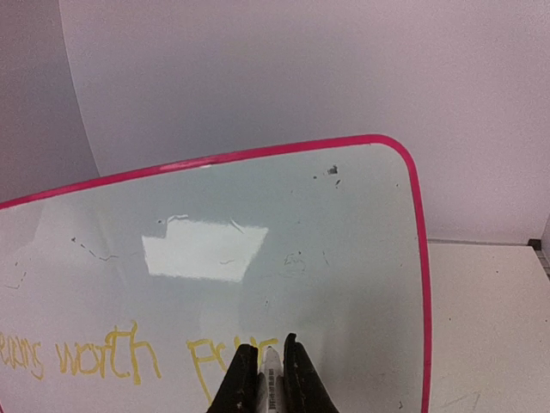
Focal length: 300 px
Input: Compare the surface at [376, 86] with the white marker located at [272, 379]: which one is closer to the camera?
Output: white marker located at [272, 379]
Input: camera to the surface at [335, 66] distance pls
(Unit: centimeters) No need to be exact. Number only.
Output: 45
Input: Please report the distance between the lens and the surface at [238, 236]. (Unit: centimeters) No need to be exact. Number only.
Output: 17
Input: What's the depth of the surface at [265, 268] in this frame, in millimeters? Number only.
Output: 171
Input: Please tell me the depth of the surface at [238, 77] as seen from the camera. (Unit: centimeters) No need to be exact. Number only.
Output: 52
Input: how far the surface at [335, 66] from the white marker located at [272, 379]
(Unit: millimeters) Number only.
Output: 479
